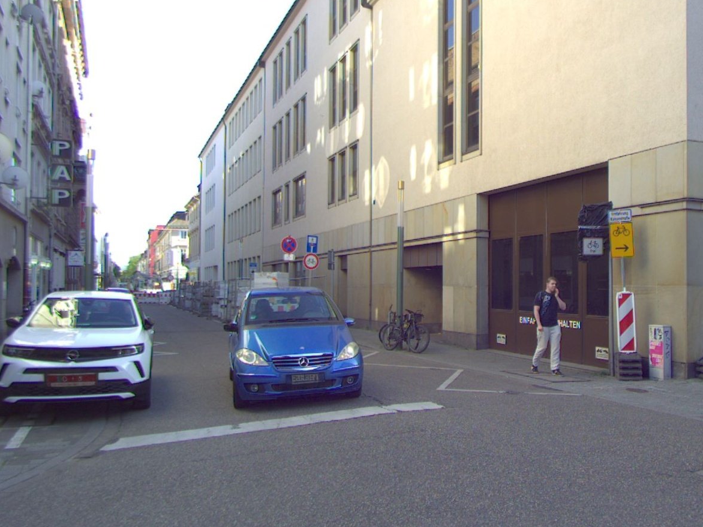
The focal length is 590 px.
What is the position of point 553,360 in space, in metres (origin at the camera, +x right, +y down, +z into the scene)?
(3.83, 1.76, 10.80)

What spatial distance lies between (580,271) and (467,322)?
4203 mm

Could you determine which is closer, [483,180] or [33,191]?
[483,180]

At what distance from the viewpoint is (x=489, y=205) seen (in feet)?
52.1

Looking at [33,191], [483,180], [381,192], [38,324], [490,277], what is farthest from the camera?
[33,191]

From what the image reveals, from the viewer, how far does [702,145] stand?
32.3ft

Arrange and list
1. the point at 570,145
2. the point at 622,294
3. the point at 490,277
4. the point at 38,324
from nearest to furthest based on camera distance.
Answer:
1. the point at 38,324
2. the point at 622,294
3. the point at 570,145
4. the point at 490,277

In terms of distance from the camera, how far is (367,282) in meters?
22.9

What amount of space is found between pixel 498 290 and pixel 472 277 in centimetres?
87

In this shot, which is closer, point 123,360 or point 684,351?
point 123,360

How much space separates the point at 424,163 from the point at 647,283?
9.50 m

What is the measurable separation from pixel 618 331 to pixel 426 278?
10710 millimetres

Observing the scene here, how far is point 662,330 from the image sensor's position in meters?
9.87

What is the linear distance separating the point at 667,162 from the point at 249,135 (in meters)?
37.4

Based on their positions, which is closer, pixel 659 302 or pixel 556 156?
pixel 659 302

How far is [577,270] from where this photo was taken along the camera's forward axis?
1263 centimetres

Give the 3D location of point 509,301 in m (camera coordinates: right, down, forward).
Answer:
(4.11, 0.94, 14.97)

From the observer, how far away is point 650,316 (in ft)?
33.6

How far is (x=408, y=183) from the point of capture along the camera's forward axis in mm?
19583

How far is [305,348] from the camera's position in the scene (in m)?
8.22

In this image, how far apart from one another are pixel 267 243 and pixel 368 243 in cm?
1684

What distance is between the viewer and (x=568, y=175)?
13.0m

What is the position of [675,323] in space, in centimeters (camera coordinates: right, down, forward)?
(566, 100, 975)
